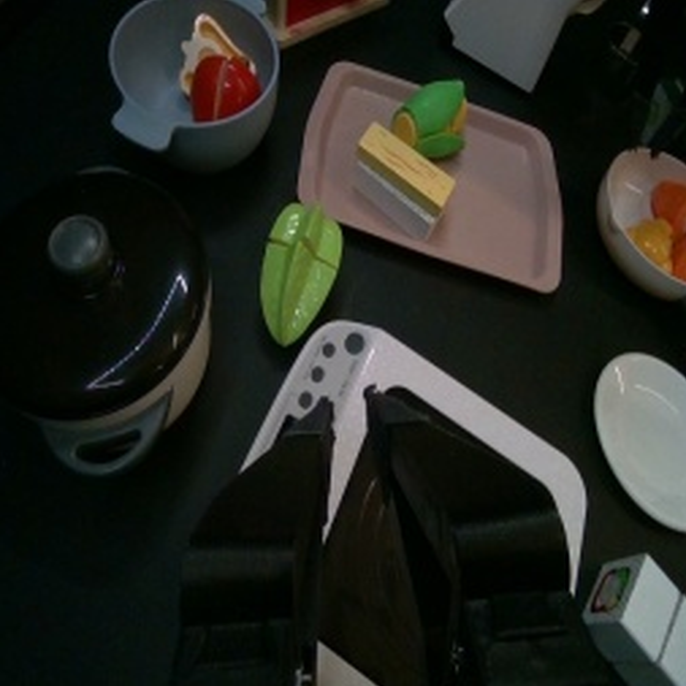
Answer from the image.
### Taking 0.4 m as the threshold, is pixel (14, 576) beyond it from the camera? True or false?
false

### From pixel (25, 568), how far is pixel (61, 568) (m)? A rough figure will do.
0.02 m

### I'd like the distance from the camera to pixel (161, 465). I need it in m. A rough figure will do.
0.26 m

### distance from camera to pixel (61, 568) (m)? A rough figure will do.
0.24 m

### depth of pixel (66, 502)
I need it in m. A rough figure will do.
0.25 m

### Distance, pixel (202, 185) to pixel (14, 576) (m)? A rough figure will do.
0.23 m

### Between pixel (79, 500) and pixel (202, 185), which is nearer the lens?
pixel (79, 500)

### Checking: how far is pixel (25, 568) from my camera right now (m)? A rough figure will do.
0.23 m

